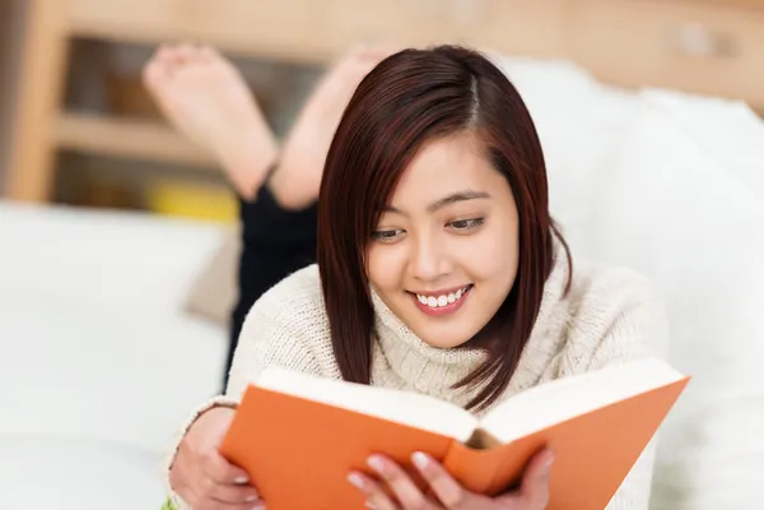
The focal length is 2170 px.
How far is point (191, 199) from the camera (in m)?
3.77
